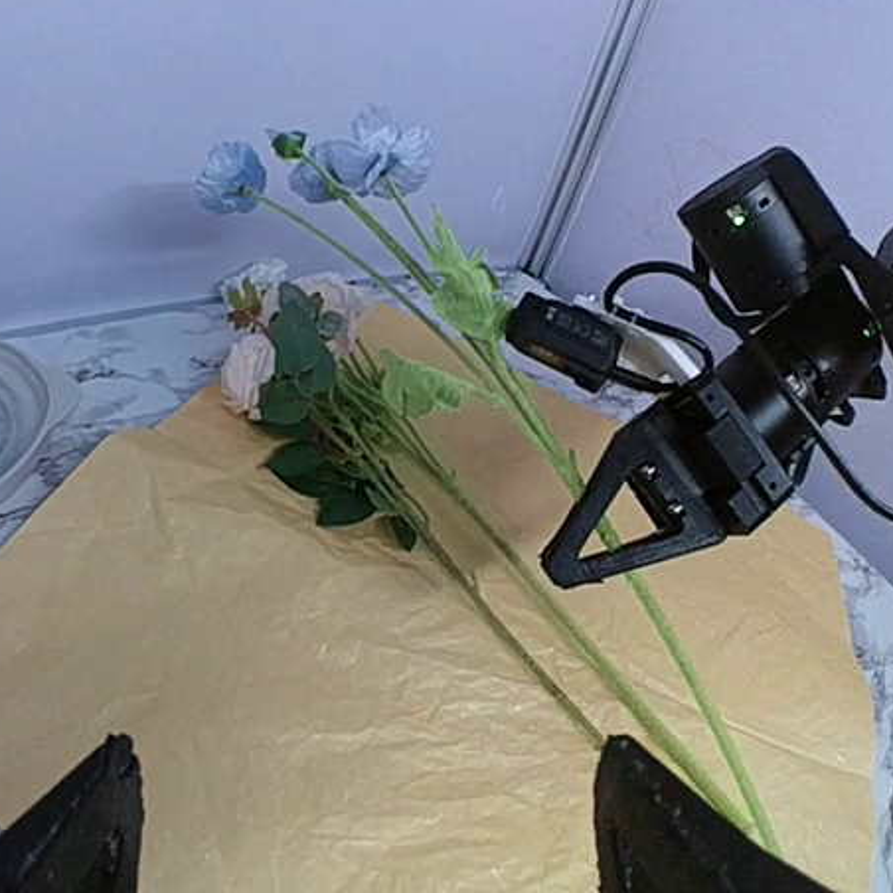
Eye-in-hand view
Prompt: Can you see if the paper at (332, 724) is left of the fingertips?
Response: yes

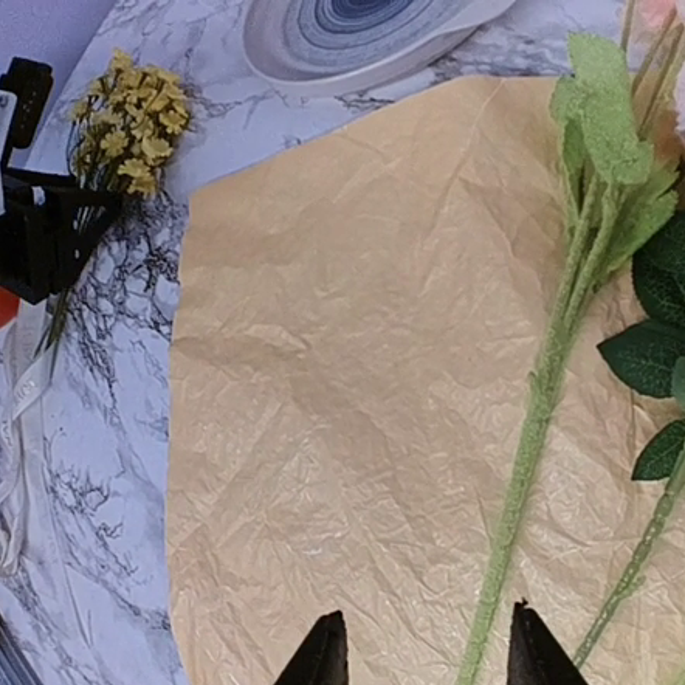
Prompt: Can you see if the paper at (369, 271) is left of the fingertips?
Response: yes

